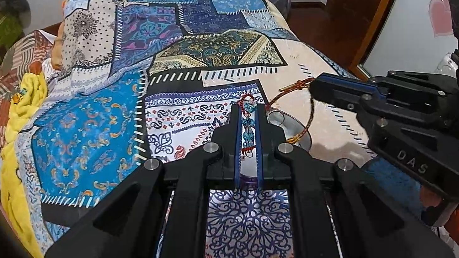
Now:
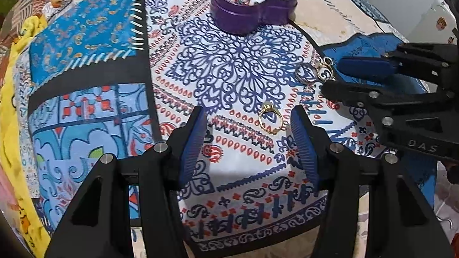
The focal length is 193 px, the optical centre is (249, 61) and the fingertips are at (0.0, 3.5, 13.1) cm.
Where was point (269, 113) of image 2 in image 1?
out of view
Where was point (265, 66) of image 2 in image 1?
[274, 221]
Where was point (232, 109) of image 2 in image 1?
out of view
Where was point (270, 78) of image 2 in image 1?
[278, 232]
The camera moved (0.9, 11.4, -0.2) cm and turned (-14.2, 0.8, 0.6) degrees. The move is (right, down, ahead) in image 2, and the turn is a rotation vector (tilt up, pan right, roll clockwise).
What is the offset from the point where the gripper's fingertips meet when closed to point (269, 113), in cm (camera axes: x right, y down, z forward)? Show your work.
In image 1: out of view, so can't triangulate
Estimated depth: about 14.8 cm
Right of the camera = (x - centre x) * depth / focal length = (269 - 249) * 14.8 / 193 = 1.5 cm
Down from the camera = (y - centre y) * depth / focal length = (113 - 61) * 14.8 / 193 = 4.0 cm
From the fingertips = (right, down, depth) - fingertips = (1.5, 4.0, 14.8) - (0.0, 3.5, 13.1) = (1.5, 0.5, 1.7) cm
Between the fingers? no
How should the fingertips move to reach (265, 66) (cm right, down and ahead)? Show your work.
In image 1: (274, 221)
Lens distortion: too large to triangulate
Estimated depth: about 17.8 cm
Right of the camera = (x - centre x) * depth / focal length = (265 - 249) * 17.8 / 193 = 1.5 cm
Down from the camera = (y - centre y) * depth / focal length = (66 - 61) * 17.8 / 193 = 0.5 cm
From the fingertips = (right, down, depth) - fingertips = (1.5, 0.5, 17.8) - (0.0, 3.5, 13.1) = (1.5, -3.0, 4.7) cm
Between the fingers? no
